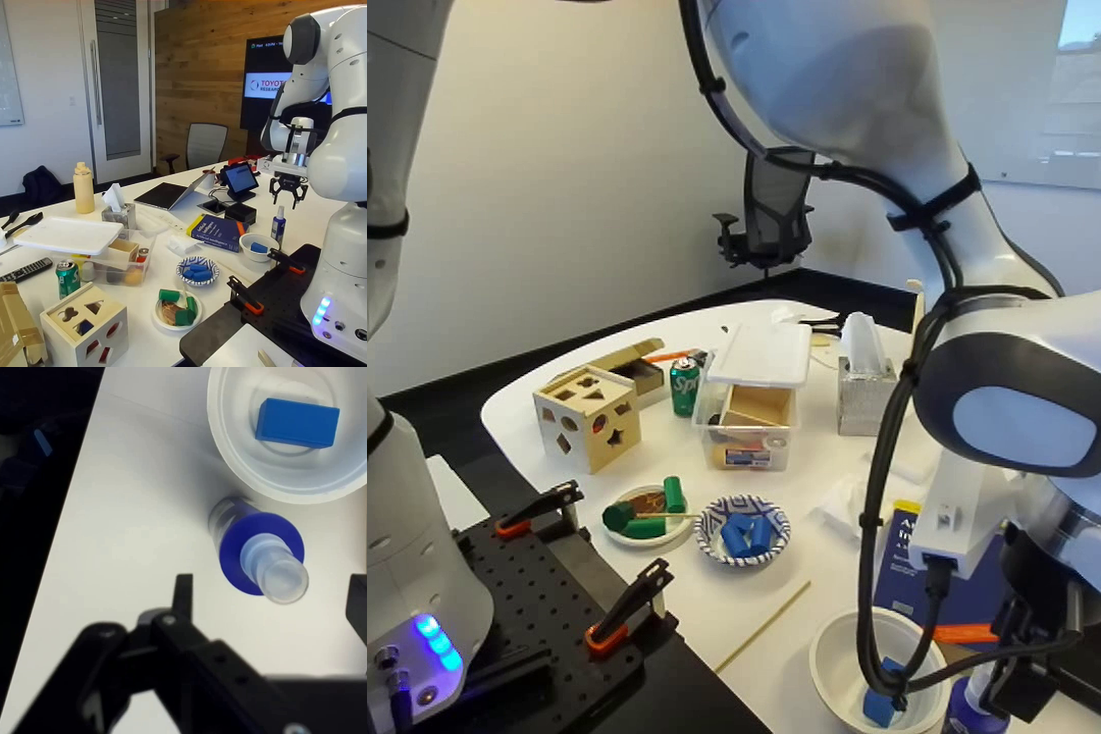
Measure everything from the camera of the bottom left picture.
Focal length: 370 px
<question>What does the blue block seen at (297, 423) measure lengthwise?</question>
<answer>6.4 cm</answer>
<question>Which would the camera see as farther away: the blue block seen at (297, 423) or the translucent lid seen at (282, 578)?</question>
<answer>the blue block</answer>
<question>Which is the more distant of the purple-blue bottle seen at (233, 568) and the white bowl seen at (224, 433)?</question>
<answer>the white bowl</answer>
